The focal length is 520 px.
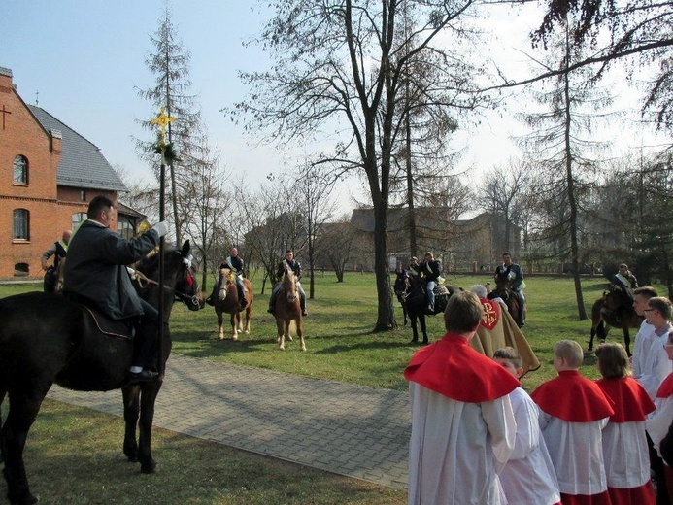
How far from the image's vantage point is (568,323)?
20766 mm

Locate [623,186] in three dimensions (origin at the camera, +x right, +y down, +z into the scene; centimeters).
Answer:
(1205, -275, 2180)

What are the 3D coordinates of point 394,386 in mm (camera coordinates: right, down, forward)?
(1100, 2521, 9820)

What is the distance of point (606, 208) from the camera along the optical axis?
3312cm

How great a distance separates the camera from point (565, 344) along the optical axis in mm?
4129

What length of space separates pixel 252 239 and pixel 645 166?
65.2ft

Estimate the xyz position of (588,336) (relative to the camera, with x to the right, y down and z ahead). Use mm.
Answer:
(8130, 2715, 16812)

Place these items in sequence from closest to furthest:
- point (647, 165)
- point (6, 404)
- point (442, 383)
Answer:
point (442, 383) → point (6, 404) → point (647, 165)

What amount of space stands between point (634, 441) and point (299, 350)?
1011 cm

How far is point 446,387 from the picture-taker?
3.21m

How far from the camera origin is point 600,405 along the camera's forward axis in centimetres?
401

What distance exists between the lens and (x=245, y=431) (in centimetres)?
705

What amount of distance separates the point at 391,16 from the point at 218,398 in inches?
507

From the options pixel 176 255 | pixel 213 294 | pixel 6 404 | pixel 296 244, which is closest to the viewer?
pixel 176 255

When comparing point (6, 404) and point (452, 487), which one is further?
point (6, 404)

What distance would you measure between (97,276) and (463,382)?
3713 millimetres

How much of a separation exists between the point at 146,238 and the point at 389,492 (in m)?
3.49

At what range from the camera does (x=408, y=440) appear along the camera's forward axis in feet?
22.3

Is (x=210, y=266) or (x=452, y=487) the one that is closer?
(x=452, y=487)

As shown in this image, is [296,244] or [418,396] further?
[296,244]

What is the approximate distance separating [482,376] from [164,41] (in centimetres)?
2618

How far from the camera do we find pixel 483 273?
2239 inches

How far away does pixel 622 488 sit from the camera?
4289mm
